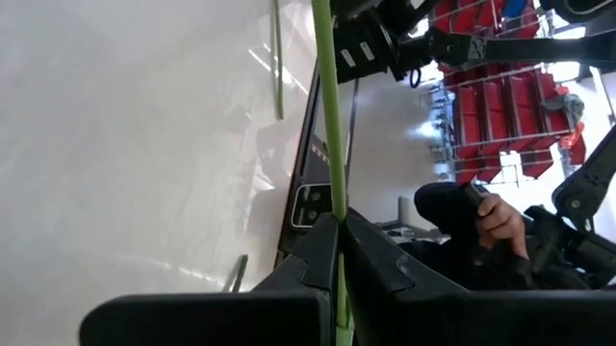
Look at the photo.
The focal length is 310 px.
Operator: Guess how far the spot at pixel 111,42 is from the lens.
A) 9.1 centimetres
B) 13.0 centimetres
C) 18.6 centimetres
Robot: C)
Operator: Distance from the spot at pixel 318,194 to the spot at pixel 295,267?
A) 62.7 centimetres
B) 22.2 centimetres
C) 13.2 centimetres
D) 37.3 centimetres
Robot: B)
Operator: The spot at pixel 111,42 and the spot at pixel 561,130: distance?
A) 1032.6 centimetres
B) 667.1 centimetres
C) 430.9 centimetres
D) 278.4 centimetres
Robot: C)
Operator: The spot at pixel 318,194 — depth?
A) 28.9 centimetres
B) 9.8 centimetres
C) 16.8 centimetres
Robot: A)
